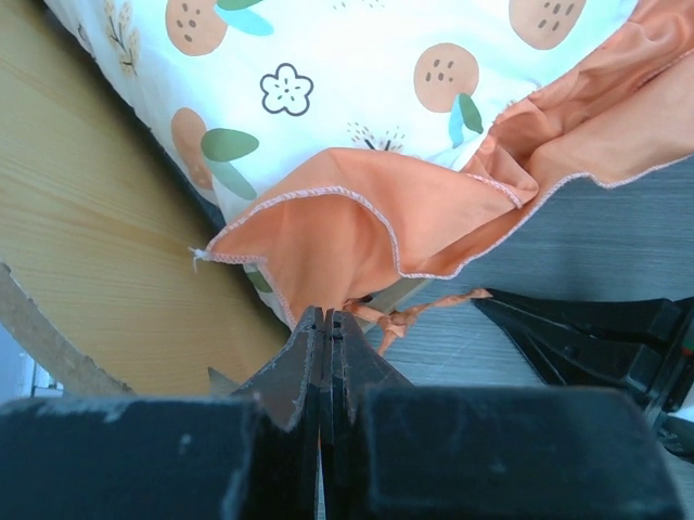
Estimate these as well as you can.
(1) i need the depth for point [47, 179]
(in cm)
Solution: 15.2 cm
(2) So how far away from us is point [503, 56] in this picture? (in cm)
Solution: 22.0 cm
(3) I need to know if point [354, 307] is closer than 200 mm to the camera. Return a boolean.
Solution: false
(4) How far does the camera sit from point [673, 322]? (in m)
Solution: 0.240 m
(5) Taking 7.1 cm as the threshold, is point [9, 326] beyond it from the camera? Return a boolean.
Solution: true
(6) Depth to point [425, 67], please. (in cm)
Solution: 21.0 cm
